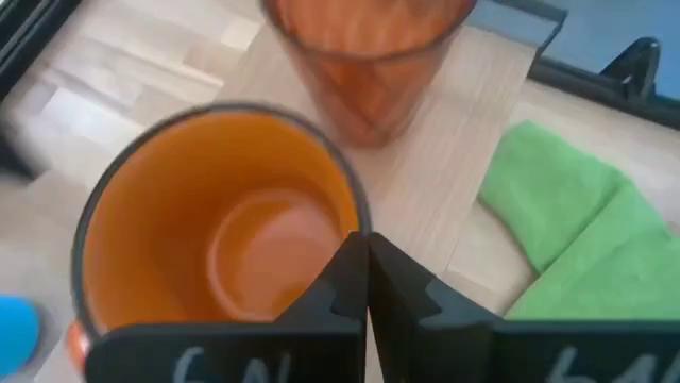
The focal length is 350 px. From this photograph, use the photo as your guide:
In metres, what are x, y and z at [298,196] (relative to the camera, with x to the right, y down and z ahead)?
(-0.022, 0.002, 0.186)

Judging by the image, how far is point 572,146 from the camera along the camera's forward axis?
36.0cm

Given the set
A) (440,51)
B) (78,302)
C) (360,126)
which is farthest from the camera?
(360,126)

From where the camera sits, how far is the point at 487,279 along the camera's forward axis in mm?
348

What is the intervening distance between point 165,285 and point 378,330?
0.110 metres

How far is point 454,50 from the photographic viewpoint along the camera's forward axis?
9.96 inches

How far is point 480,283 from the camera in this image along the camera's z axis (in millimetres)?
347

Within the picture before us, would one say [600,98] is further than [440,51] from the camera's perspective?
Yes

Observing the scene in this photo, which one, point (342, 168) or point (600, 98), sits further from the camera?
point (600, 98)

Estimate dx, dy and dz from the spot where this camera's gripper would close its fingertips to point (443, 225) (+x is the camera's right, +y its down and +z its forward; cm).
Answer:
(5.6, 0.3, 11.3)

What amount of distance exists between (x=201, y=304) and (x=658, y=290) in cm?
39.1

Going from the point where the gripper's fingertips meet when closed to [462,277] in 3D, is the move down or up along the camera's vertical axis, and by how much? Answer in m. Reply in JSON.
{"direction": "down", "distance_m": 0.068}

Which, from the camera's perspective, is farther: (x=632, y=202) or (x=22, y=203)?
(x=22, y=203)

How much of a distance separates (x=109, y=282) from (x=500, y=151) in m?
0.361

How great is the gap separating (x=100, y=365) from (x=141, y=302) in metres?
0.118

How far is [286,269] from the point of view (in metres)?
0.182

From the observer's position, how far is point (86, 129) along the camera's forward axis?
0.430 m

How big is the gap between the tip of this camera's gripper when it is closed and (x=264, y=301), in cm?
9.3

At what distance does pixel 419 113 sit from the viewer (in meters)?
0.242

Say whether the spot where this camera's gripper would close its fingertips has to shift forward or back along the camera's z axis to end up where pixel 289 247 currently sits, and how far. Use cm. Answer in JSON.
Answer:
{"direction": "forward", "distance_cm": 7.6}

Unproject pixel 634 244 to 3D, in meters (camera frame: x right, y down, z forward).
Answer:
(0.283, 0.050, 0.328)

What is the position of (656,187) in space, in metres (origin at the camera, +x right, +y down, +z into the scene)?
(0.333, -0.004, 0.360)

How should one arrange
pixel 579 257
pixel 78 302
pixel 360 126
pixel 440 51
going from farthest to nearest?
1. pixel 579 257
2. pixel 360 126
3. pixel 440 51
4. pixel 78 302

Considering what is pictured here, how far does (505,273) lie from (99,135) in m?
0.497

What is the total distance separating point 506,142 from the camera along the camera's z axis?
0.369m

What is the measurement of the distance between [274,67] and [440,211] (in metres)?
0.160

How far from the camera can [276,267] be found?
0.182m
